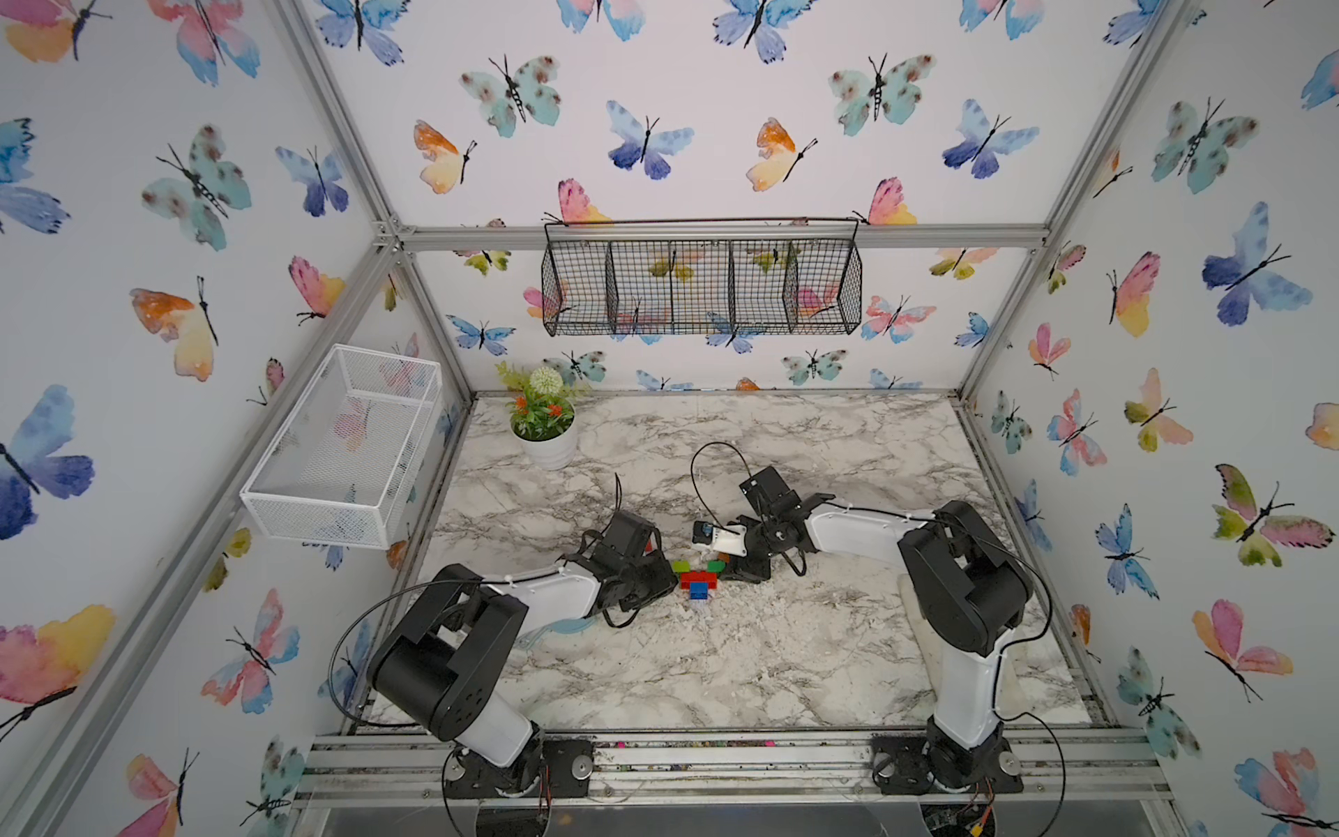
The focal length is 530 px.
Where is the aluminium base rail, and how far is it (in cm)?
(1070, 765), 77.0 cm
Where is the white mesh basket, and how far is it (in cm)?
(351, 448), 88.4 cm
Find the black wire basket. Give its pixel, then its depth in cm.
(709, 275), 99.0 cm
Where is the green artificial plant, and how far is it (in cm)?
(542, 407), 98.8 cm
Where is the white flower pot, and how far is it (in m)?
(550, 453), 1.046 m
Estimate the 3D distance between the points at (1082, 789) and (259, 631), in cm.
114.8
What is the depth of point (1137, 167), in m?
0.791
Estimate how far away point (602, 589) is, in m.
0.674
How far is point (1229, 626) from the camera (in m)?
0.652
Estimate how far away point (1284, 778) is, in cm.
58.9
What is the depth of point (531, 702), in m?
0.814
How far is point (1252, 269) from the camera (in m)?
0.623
